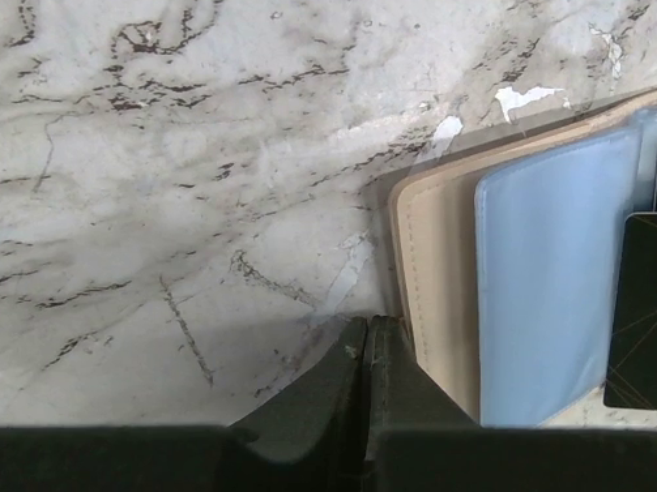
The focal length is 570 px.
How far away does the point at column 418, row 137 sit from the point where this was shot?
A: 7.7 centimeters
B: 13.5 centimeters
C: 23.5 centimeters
B: 13.5 centimeters
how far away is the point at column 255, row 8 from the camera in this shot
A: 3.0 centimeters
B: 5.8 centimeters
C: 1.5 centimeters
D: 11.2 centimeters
D: 11.2 centimeters
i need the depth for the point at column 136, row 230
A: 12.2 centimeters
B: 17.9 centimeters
A: 12.2 centimeters
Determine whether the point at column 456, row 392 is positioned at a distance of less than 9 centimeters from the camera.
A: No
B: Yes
A: No
